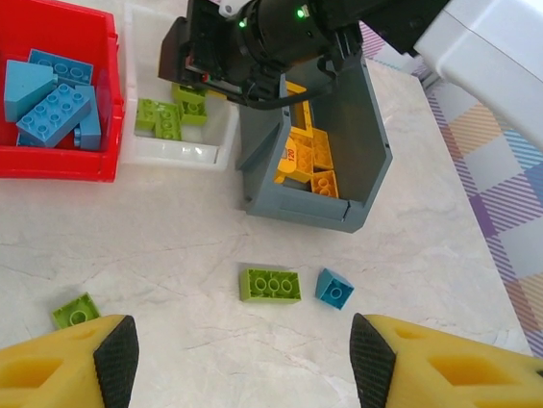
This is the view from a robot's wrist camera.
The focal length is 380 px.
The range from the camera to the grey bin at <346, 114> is 536 millimeters.
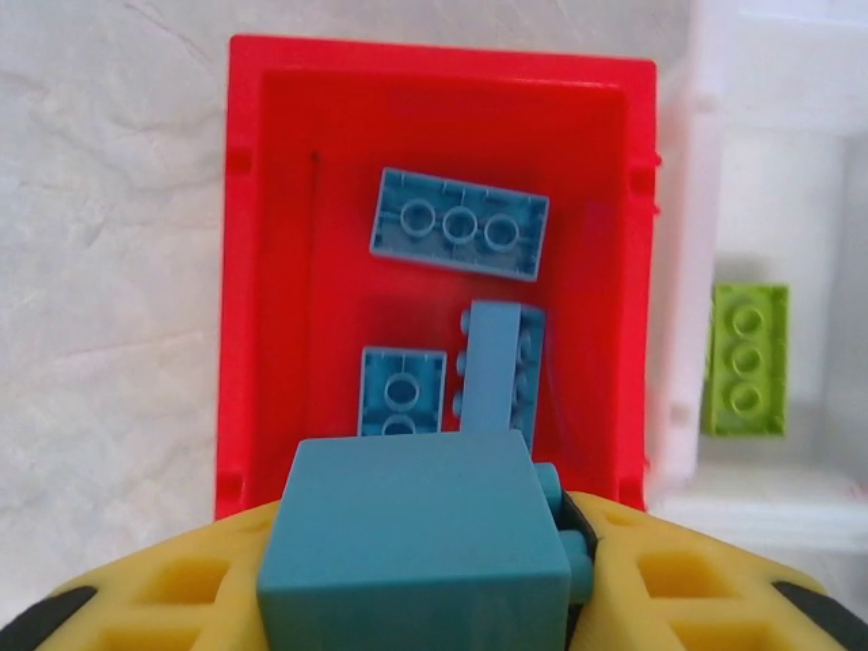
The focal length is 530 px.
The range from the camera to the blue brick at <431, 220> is 198 millimeters.
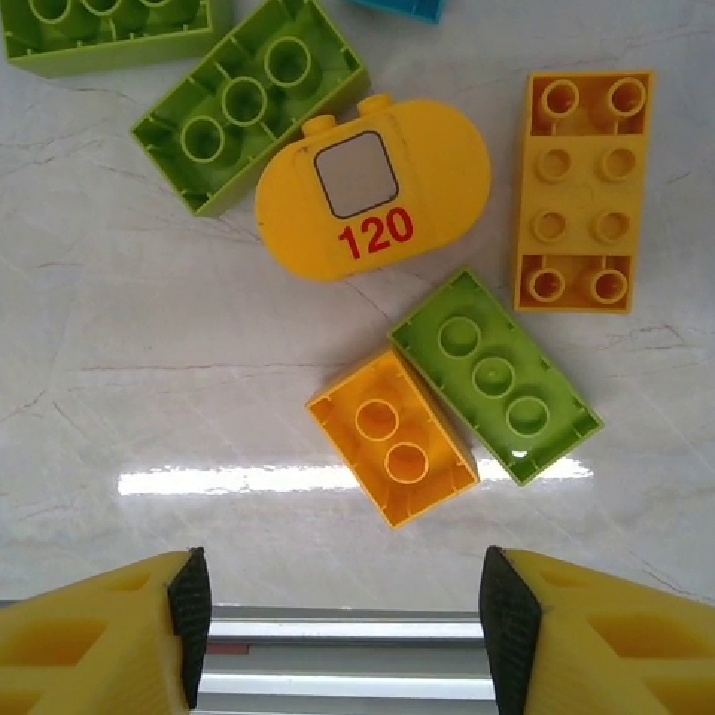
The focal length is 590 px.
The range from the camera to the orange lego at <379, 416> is 177 millimeters.
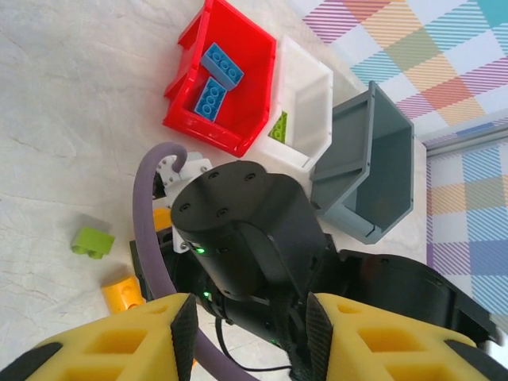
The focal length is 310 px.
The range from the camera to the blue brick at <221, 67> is 452 millimeters.
